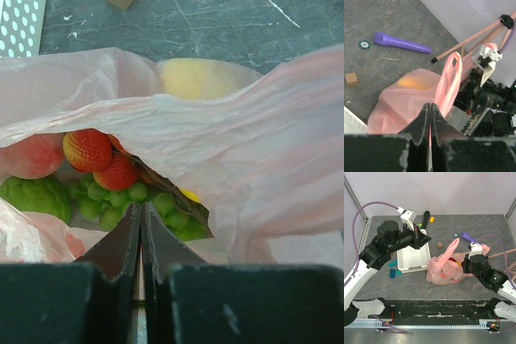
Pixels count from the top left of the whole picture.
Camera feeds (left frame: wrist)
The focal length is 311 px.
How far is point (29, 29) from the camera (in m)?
0.33
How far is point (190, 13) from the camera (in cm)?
33.2
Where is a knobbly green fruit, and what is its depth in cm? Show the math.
Position in the image: (32, 195)
Opposite edges: (2, 184), (69, 202)
Span in pixels = sqrt((69 - 2)^2 + (202 - 184)^2) = 69 px
True span: about 6.0 cm
Depth = focal length * true span / span in pixels = 311 * 6.0 / 69 = 27.0 cm
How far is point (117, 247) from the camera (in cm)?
9.0
